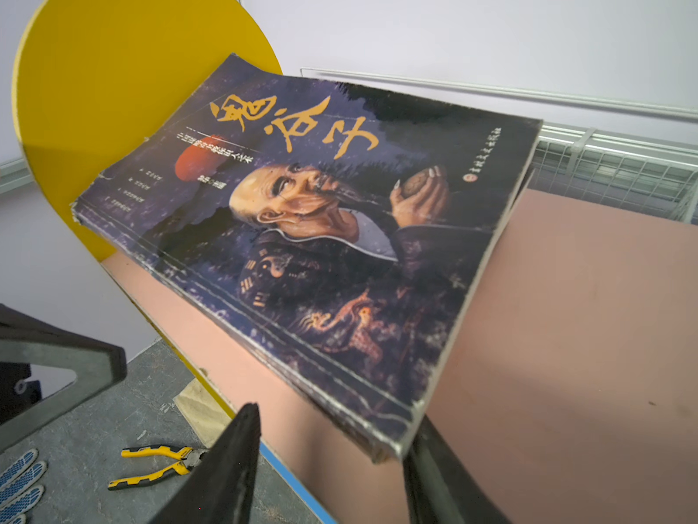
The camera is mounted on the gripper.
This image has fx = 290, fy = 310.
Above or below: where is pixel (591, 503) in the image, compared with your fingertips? below
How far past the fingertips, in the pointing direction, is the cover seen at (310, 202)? 6.1 cm
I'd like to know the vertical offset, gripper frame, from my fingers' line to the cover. 4.8 cm up
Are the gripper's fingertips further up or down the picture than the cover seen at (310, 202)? down
